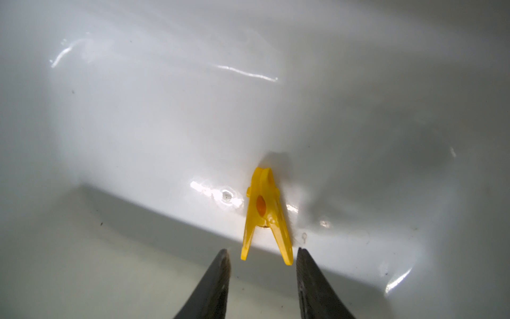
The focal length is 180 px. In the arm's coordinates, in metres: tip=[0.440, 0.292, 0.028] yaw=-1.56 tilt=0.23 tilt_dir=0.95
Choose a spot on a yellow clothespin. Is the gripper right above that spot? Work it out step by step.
Yellow clothespin: at (265, 215)
Where the gripper would land: (266, 232)
Offset right in the image: about 0.001 m
Offset up in the image: about 0.021 m
Image right, in the arm's axes = (cos(yaw), sin(yaw)) = (cos(-1.56), sin(-1.56)) = (0.011, -1.000)
Image up, in the arm's axes = (-sin(yaw), cos(yaw)) = (1.000, 0.011)
Move = offset right * image right + offset up * image up = 0.001 * (0.011, -1.000) + 0.021 * (1.000, 0.011) = (0.021, -0.001) m
New position = tip + move = (0.440, 0.292) + (0.021, -0.001) = (0.461, 0.291) m
Length of the move = sqrt(0.021^2 + (-0.001)^2) = 0.021 m
Lined up (within 0.02 m)? 0.021 >= 0.02, so no
